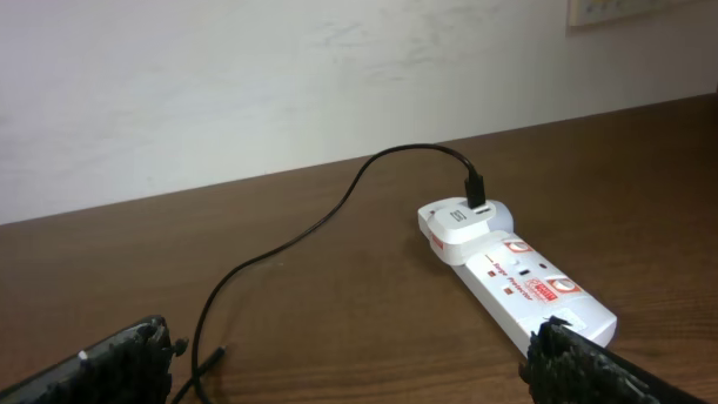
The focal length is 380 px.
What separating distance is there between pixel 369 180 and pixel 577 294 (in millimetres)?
324

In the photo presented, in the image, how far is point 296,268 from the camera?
0.405 meters

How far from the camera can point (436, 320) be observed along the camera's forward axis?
31.4cm

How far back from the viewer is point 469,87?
1.899 feet

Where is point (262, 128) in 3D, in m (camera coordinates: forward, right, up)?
(0.595, -0.151, 0.115)

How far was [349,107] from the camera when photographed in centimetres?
58.6

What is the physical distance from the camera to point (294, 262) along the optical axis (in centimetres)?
41.6

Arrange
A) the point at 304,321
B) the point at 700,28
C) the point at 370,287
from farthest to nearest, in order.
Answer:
the point at 700,28
the point at 370,287
the point at 304,321

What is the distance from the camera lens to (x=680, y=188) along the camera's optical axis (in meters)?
0.407

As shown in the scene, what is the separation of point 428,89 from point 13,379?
1.910ft

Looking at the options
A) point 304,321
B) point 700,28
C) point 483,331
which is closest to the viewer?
point 483,331

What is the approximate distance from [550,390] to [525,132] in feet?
1.885

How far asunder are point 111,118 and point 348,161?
37.1 cm

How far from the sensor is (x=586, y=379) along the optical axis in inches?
2.93

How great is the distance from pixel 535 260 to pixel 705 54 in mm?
522

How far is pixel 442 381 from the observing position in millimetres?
267

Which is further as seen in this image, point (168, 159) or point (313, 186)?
point (168, 159)

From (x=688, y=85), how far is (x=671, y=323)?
0.505 m

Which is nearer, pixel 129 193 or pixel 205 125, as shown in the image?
pixel 205 125

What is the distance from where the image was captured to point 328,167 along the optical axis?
61.4 cm

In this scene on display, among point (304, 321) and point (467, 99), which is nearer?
point (304, 321)

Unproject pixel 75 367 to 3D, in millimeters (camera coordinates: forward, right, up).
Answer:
(65, -49, -29)

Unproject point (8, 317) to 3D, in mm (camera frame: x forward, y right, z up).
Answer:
(419, -391, -129)
